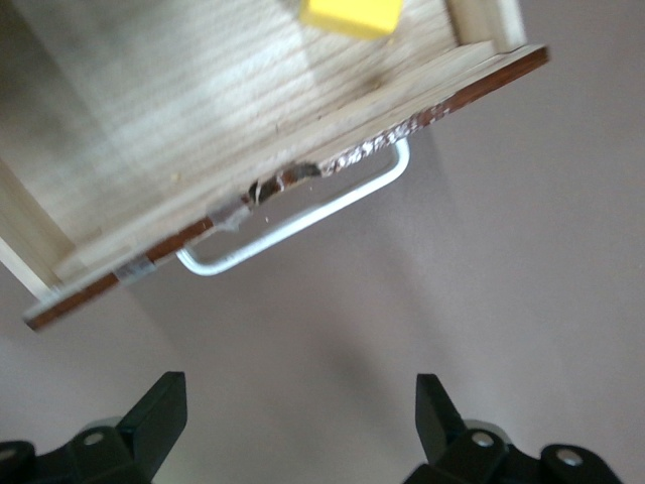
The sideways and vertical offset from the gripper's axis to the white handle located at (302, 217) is 0.5 cm to the left and 7.3 cm up.
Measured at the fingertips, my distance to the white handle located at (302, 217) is 12.5 cm.
